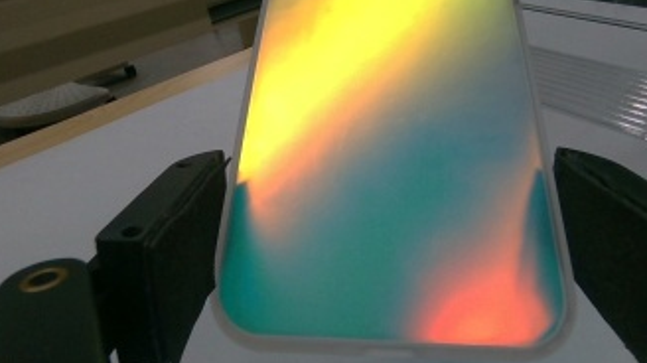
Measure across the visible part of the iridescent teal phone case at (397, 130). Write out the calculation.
Real size ~ 6.4 cm
Opposite edges: (243, 128), (539, 132)
Apparent size = sqrt((539 - 243)**2 + (132 - 128)**2) = 296 px
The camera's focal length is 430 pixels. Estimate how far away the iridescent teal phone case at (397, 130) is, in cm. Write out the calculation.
Depth = focal length * real size / apparent size = 430 * 6.4 / 296 = 9.3 cm
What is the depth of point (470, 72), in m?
0.096
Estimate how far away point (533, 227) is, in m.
0.085
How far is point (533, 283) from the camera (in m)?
0.082
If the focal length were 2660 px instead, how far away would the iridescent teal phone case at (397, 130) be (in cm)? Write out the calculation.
Depth = focal length * real size / apparent size = 2660 * 6.4 / 296 = 57.5 cm
